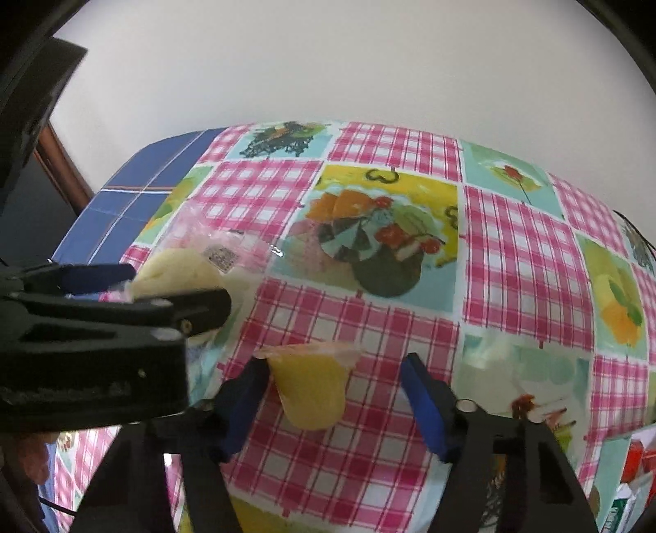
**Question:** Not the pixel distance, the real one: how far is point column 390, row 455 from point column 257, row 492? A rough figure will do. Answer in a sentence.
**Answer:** The distance of point column 390, row 455 from point column 257, row 492 is about 7 cm.

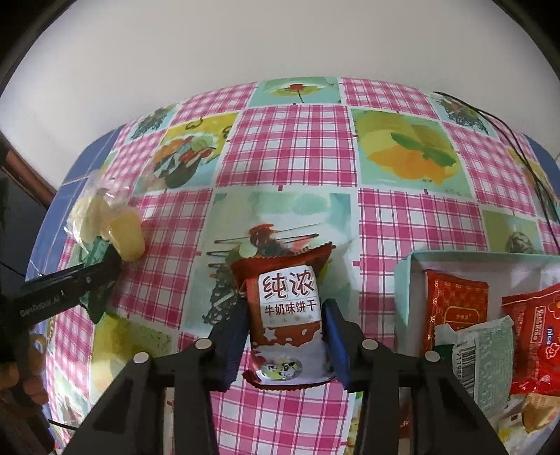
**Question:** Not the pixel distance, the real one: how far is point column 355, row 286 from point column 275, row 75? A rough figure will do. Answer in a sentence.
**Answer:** The distance of point column 355, row 286 from point column 275, row 75 is about 31 cm.

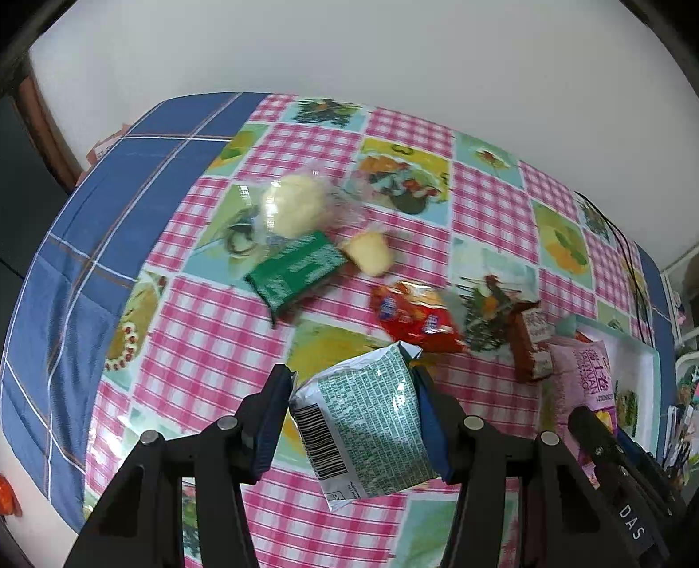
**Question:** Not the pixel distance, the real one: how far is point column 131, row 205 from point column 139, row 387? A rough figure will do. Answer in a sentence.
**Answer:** The distance of point column 131, row 205 from point column 139, row 387 is about 23 cm.

